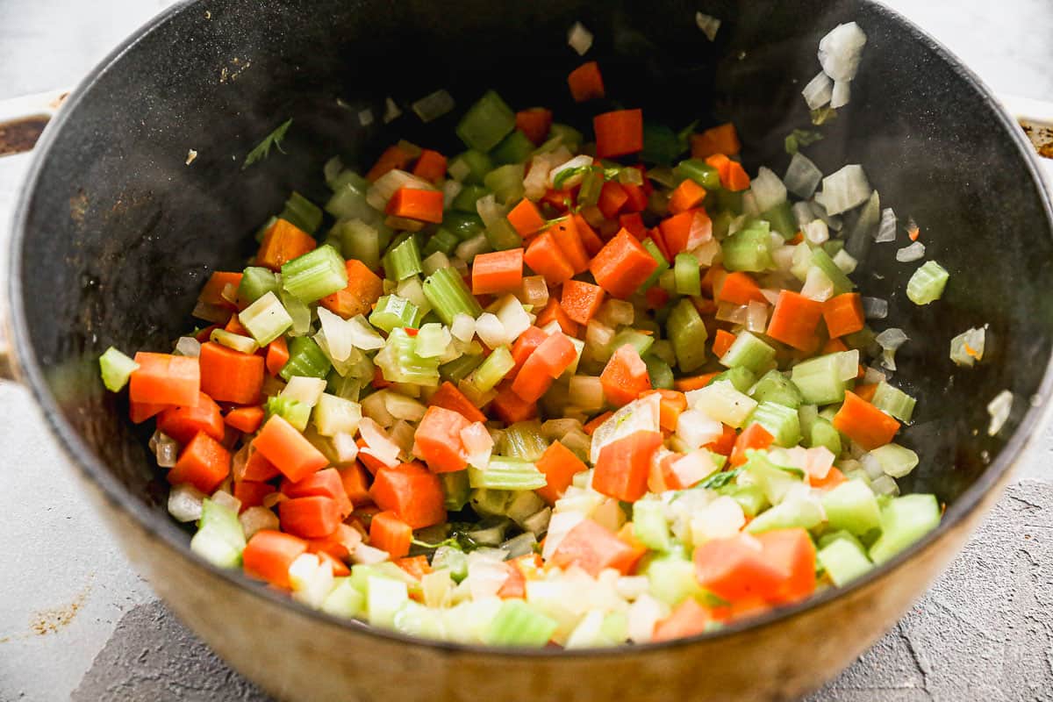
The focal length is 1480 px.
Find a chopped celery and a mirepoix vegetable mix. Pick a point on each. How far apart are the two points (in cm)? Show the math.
Chopped celery: pixel (506, 475), depth: about 38.1 cm
Mirepoix vegetable mix: pixel (542, 390), depth: about 39.9 cm
Gap in the image plane: about 2.3 cm
Depth gap = 39.9 - 38.1 = 1.8 cm
Distance = sqrt(gap in the image plane^2 + depth gap^2) = sqrt(2.3^2 + 1.8^2) = 2.9 cm
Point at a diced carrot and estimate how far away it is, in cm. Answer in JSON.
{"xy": [593, 549], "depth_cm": 33.8}
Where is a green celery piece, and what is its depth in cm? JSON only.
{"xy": [905, 524], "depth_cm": 33.2}
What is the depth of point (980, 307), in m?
0.37
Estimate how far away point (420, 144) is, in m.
0.44
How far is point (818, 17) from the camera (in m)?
0.40
